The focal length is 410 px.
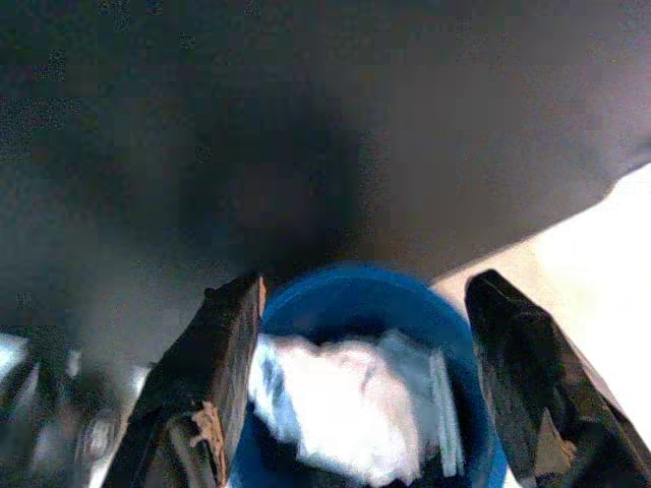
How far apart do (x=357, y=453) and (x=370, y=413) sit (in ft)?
0.13

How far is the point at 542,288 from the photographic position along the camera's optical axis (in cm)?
63.3

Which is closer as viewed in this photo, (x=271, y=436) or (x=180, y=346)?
(x=180, y=346)

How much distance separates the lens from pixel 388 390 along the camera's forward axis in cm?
43.9

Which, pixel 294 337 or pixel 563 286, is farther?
pixel 563 286

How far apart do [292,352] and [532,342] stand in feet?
1.23

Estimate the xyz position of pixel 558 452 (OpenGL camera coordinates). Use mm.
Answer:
(37, -33, -65)

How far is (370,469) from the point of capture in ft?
1.29

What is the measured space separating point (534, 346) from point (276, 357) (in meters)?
0.38

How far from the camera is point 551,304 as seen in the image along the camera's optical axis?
62.2cm

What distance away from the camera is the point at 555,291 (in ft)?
2.06

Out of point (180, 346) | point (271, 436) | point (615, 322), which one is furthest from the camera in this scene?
point (615, 322)

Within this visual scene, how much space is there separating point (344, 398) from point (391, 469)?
3.10 inches

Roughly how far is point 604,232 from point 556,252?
82 mm

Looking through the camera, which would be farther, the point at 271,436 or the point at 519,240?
the point at 519,240

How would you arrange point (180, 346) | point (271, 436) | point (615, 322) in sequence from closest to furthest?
point (180, 346) → point (271, 436) → point (615, 322)

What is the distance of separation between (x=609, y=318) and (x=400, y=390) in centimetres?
36.9

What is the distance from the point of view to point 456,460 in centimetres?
41.8

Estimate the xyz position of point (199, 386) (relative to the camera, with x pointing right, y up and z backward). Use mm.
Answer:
(-20, -24, -66)

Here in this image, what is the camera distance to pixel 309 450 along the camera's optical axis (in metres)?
0.38

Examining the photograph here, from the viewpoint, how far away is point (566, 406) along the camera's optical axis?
0.210 ft

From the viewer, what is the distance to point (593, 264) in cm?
63.4

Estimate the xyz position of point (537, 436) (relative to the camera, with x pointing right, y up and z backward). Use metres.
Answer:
(0.036, -0.033, -0.070)
